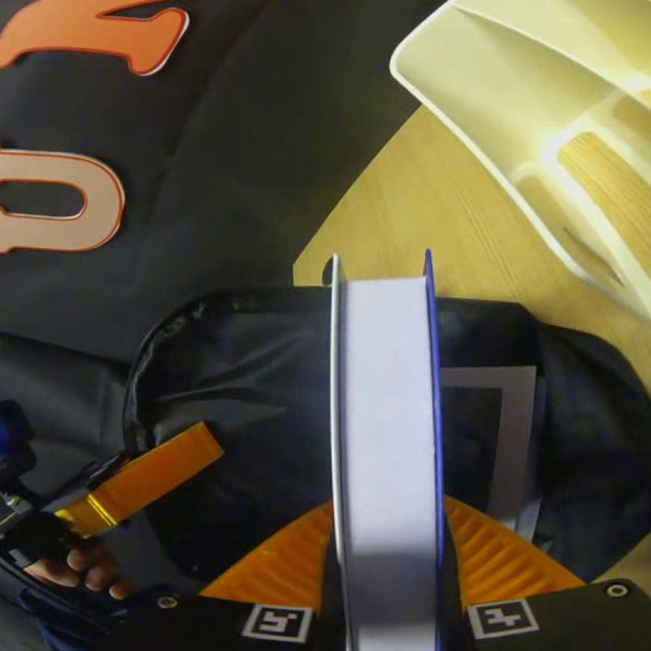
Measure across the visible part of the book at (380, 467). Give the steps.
Physical size: about 3.4 cm
Endpoints: (332, 468), (443, 466)
Size in the image = sqrt((443 - 332)^2 + (468 - 466)^2) = 111 px
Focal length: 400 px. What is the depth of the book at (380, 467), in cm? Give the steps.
Depth = focal length * physical size / size in the image = 400 * 3.4 / 111 = 12.3 cm
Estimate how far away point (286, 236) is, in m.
0.659
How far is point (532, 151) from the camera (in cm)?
28.1
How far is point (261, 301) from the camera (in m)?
0.201
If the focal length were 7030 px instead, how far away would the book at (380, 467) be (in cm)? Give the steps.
Depth = focal length * physical size / size in the image = 7030 * 3.4 / 111 = 215.3 cm
